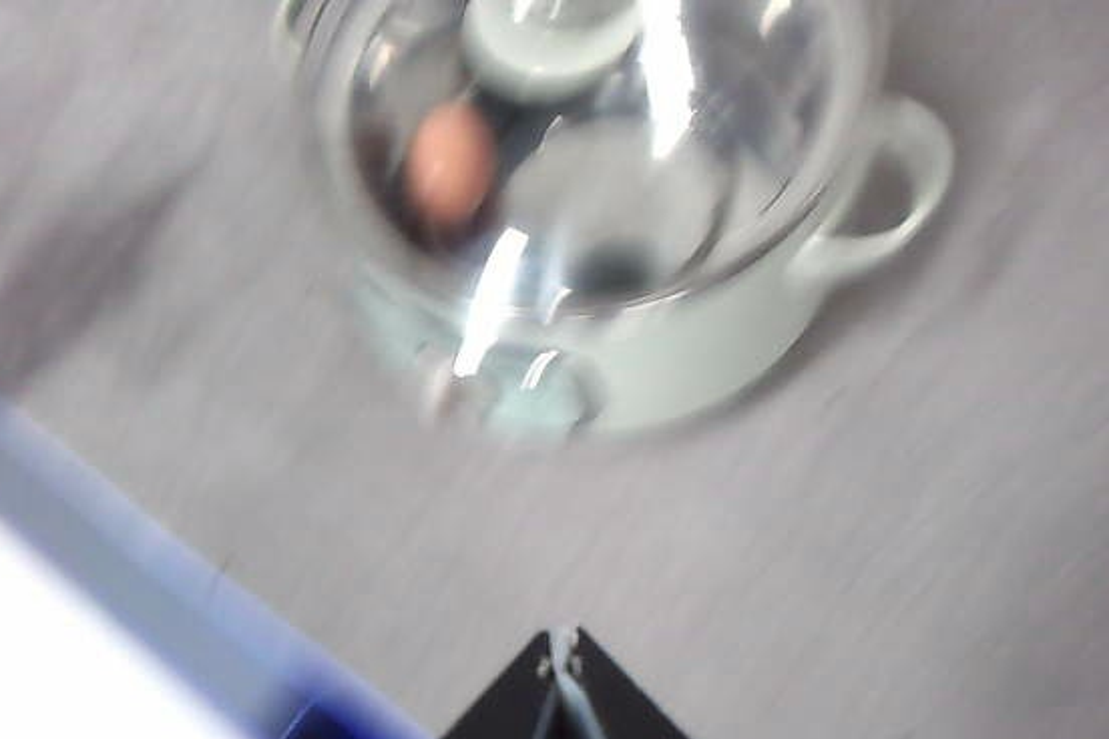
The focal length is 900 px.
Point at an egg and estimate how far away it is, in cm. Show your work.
Location: (451, 165)
Endpoints: (430, 228), (471, 104)
Size in pixels = sqrt((471 - 430)^2 + (228 - 104)^2) = 131 px
True size ≈ 7.3 cm
Distance = focal length * true size / size in pixels = 900 * 7.3 / 131 = 50.2 cm
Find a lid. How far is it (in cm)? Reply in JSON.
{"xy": [549, 161], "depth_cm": 49.8}
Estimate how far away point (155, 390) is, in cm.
52.5
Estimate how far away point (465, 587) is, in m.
0.462
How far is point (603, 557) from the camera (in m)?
0.456
